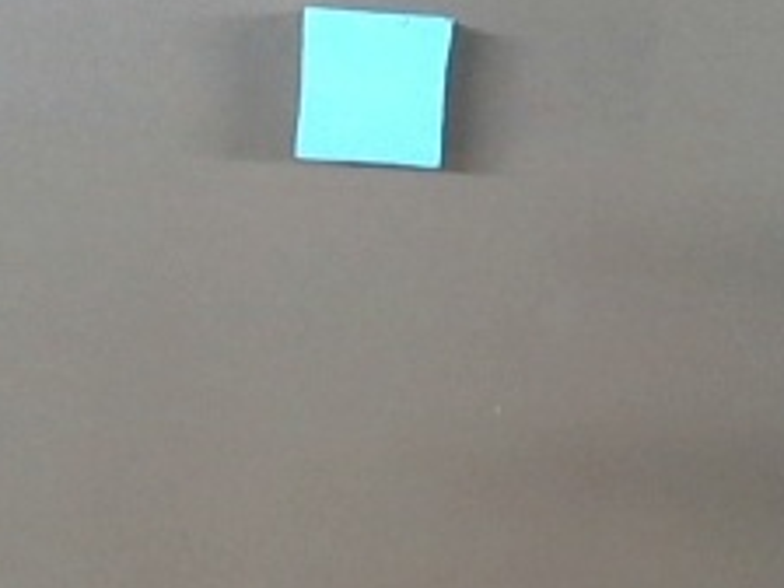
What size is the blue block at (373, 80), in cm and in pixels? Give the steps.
Real size ≈ 5.8 cm
Endpoints: (368, 164), (378, 14)
Size in the image = √((378 − 368)² + (164 − 14)²) = 150 px
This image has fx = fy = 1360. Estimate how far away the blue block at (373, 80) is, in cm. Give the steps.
Distance from the camera = focal length × real size ÷ size in the image = 1360 × 5.8 ÷ 150 = 52.6 cm
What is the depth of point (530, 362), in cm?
62.3
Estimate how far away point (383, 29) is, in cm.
53.1
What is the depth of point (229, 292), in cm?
62.0
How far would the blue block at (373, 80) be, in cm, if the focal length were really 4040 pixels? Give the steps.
Distance from the camera = focal length × real size ÷ size in the image = 4040 × 5.8 ÷ 150 = 156.2 cm
